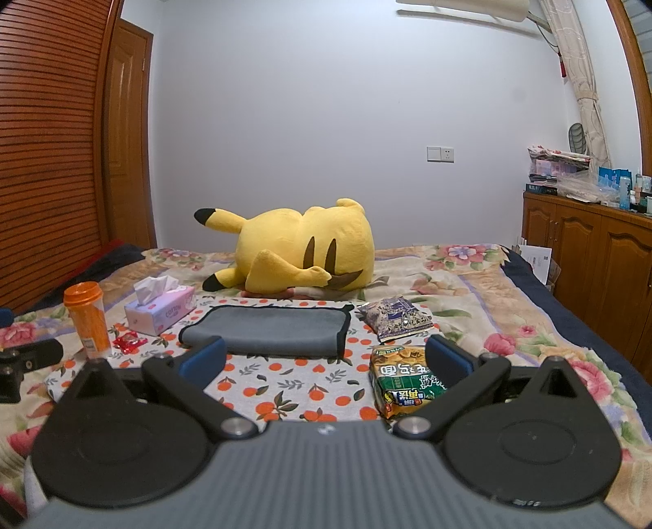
From the camera's viewpoint, the closer of the spot at (322, 134) and the spot at (378, 399) is the spot at (378, 399).
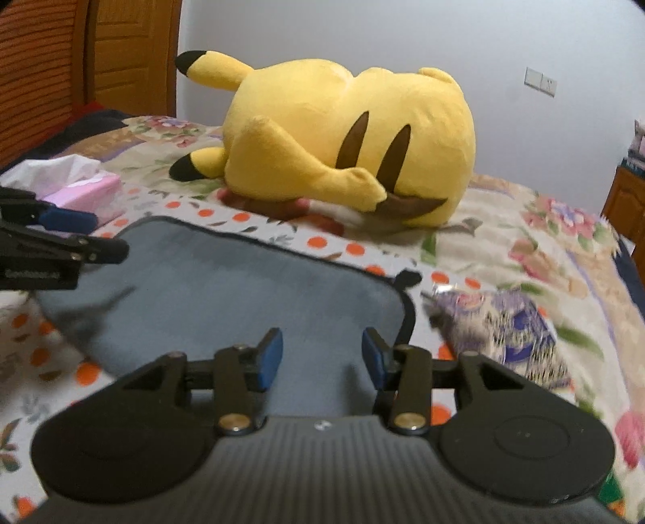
From the camera's viewpoint, the closer of the spot at (231, 385) and the spot at (271, 277) is the spot at (231, 385).
